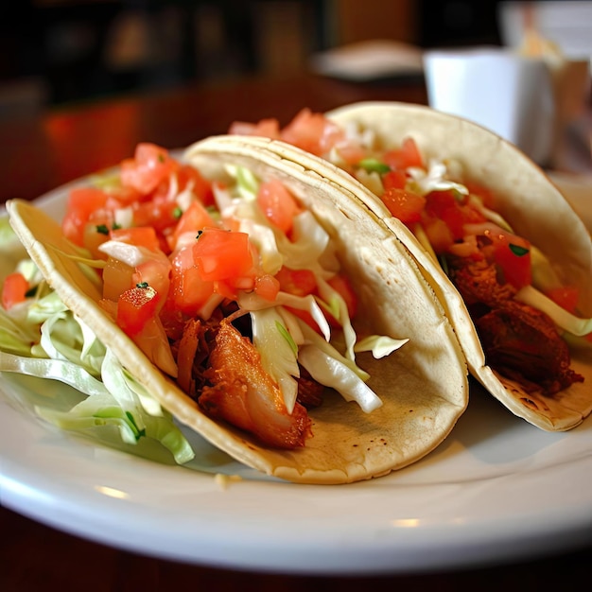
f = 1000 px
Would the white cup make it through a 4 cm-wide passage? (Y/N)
N
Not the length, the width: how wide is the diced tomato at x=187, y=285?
1.2 cm
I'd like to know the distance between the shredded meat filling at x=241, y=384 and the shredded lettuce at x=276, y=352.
1.8 cm
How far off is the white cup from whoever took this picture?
43.9 cm
